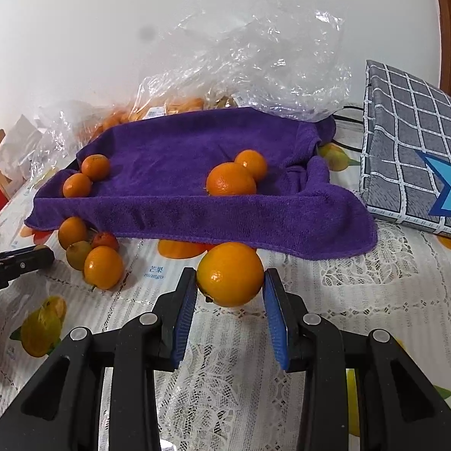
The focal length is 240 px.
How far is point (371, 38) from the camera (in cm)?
31.7
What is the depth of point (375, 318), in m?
0.115
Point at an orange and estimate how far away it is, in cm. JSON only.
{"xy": [228, 179], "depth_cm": 17.8}
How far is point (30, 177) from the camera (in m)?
0.343
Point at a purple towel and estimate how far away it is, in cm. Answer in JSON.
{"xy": [144, 177], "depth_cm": 27.0}
